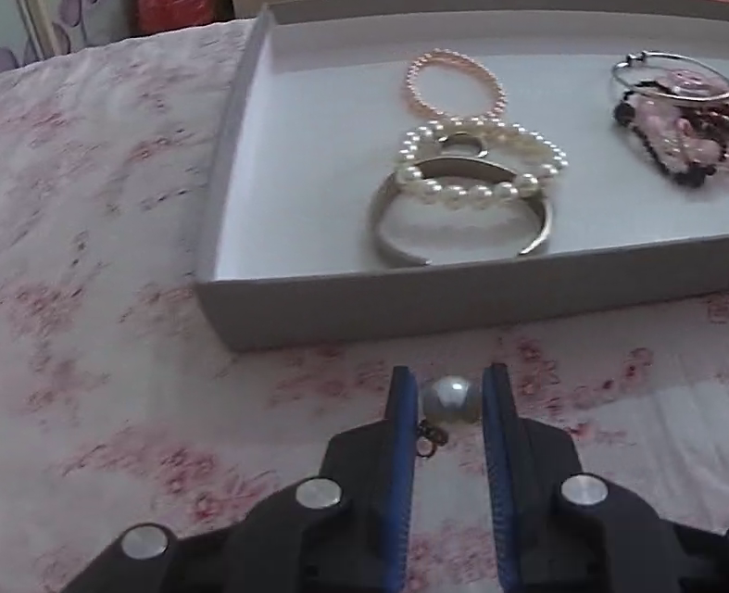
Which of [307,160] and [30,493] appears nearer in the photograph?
[30,493]

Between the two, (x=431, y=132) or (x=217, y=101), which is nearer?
(x=431, y=132)

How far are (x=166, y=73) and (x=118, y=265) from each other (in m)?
0.160

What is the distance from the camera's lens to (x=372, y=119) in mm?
261

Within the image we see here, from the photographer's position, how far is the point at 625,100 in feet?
0.814

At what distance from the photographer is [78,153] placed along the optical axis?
0.895ft

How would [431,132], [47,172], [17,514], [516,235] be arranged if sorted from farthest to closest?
[47,172] → [431,132] → [516,235] → [17,514]

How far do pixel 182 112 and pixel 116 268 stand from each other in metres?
0.110

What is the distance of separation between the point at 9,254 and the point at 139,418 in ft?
0.400

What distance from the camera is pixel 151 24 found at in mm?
1651

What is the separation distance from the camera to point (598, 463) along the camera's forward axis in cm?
14.9

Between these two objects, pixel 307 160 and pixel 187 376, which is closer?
pixel 187 376

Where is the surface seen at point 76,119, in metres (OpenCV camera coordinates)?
(-0.174, -0.098, 0.295)

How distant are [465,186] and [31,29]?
4.889 ft

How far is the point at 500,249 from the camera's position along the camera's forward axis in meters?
0.202

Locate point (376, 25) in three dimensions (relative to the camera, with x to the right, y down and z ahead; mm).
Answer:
(3, -152, 296)

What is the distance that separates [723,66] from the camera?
280 millimetres

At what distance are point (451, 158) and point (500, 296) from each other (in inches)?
3.07

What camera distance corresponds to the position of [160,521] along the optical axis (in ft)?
0.497

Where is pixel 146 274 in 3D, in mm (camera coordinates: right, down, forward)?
(-86, -7, 212)

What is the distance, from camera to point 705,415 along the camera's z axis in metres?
0.152

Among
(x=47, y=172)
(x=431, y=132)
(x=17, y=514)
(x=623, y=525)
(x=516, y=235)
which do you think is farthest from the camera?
(x=47, y=172)

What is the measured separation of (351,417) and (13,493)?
12.0 cm
